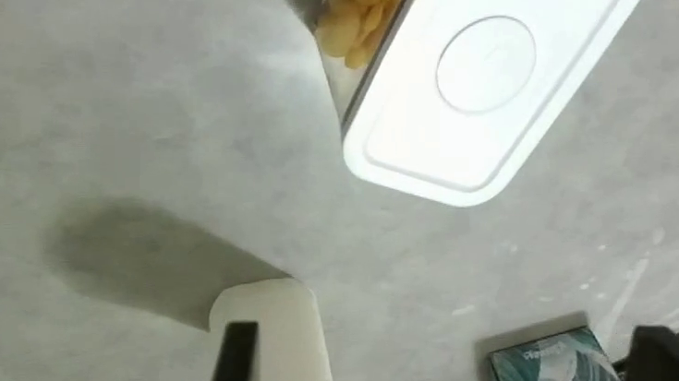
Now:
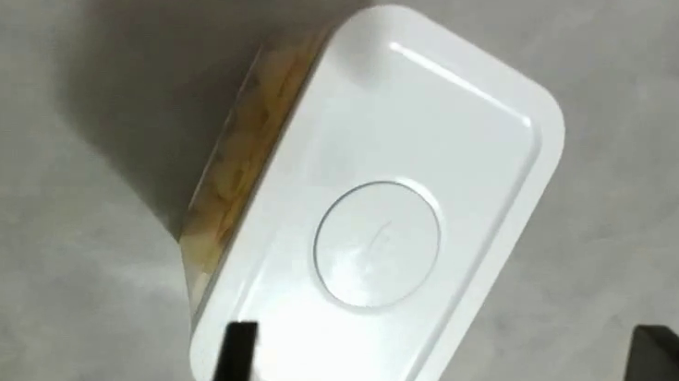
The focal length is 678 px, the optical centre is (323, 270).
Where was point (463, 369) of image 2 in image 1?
[548, 135]
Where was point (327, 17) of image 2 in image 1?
out of view
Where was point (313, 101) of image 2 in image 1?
out of view
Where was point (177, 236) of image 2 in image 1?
[312, 29]
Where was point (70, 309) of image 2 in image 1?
[226, 90]
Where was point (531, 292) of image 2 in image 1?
[619, 67]
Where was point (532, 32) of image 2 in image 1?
out of view
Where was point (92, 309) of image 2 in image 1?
[243, 90]
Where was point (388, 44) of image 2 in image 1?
out of view
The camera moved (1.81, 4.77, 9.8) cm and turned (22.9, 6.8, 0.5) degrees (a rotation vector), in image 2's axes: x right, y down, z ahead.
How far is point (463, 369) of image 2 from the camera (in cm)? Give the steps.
In image 1: (548, 135)
Lens distortion: small
With the camera's turn undone = (548, 135) rotated by (-22.9, -6.8, -0.5) degrees = (461, 408)
Disparity in y = 408 − 369 = 39 px
Pixels from centre = 408 − 270 = 138 px
Depth = (focal length × move down − pixels from centre × move ahead) / disparity = (678 × 4.77 − 138 × 9.8) / 39 = (3234.06 − 1352.4) / 39 = 1881.66 / 39 = 48.2 cm
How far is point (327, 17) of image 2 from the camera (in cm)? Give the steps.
In image 1: out of view, so can't triangulate
Depth by eye ≈ 38.4 cm
